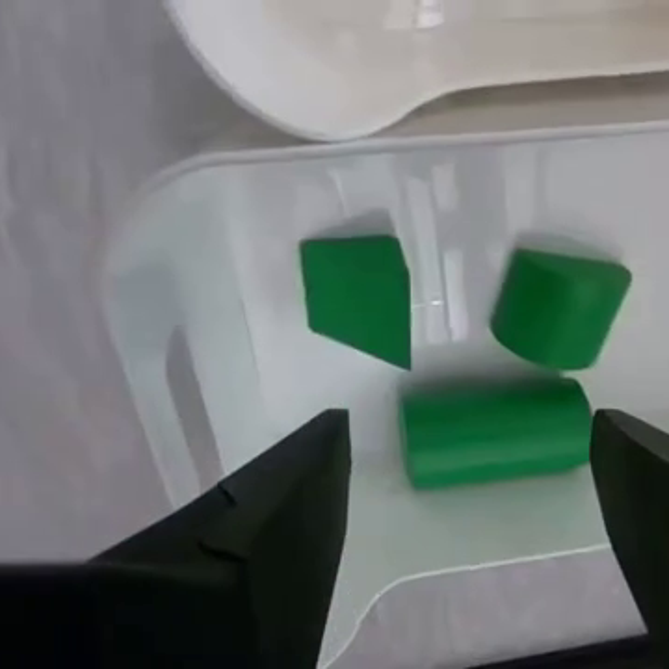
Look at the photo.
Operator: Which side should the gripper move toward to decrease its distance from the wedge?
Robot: left
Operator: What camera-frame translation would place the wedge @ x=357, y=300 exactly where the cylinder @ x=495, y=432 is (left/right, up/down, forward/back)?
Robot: 4.4 cm to the right; 4.3 cm down; 2.0 cm forward
